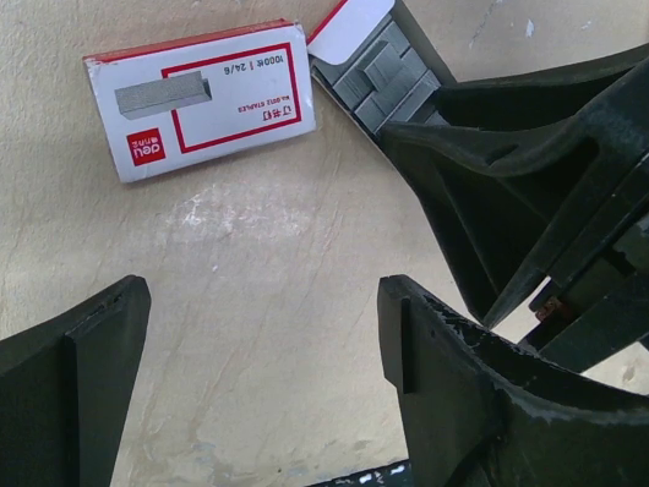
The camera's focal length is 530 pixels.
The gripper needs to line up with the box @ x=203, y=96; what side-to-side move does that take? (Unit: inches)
left 0.8 in
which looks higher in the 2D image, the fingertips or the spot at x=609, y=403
the fingertips
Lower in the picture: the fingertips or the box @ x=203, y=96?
the fingertips
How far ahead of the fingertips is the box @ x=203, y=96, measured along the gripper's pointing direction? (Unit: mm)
around 53 mm
